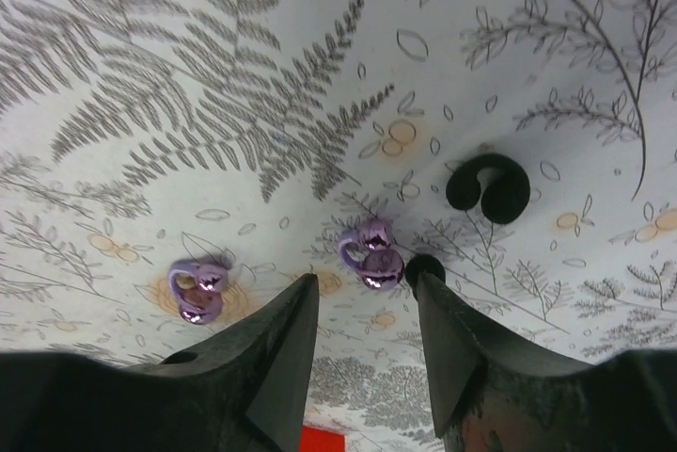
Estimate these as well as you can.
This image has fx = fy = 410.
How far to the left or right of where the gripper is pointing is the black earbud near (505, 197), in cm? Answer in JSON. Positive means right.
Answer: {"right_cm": 5}
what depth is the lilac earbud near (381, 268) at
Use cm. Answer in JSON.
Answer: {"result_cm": 16}
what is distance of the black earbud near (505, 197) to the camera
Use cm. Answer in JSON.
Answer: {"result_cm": 13}
